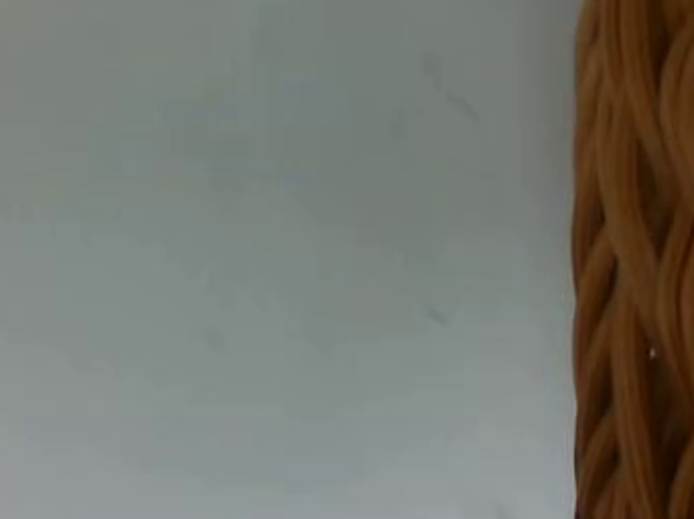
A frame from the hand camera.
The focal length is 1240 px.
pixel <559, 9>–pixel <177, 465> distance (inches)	6.9
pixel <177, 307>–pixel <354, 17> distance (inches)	3.8
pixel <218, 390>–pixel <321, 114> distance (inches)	3.2
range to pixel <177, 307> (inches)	13.0
